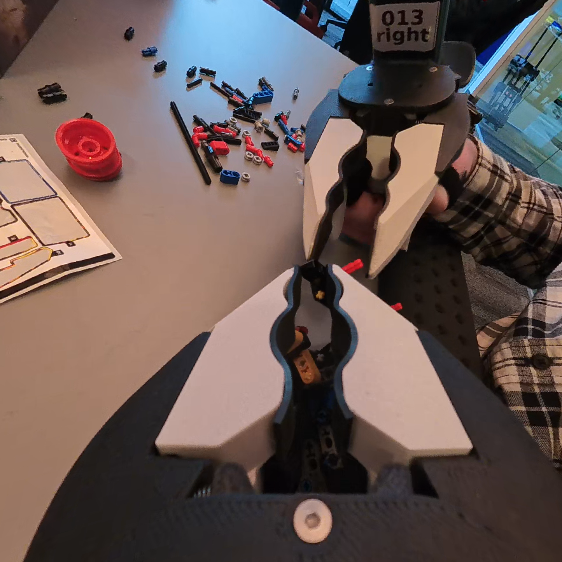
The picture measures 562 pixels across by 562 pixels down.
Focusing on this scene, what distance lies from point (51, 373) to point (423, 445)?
0.169 m

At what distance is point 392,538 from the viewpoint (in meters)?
0.042

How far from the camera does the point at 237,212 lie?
26.2 cm

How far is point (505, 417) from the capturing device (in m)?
0.062

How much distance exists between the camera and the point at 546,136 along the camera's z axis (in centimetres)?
349.4

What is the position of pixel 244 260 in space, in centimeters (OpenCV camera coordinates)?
(-2.4, -1.3, 23.6)

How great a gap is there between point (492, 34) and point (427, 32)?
1.960 m

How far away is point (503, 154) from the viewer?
307.5 centimetres

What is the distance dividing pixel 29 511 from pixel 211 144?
262 millimetres

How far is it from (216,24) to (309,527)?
1.729ft

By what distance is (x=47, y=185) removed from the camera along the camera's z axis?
0.705 feet

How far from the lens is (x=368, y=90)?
0.202 meters

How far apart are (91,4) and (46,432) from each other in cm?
38.8

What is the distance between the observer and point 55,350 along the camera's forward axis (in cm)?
16.5

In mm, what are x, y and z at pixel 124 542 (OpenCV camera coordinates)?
(-23, 39, 47)

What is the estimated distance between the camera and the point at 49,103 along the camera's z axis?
253 mm

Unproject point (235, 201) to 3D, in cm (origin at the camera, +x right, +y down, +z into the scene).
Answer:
(-3.3, -6.3, 26.8)
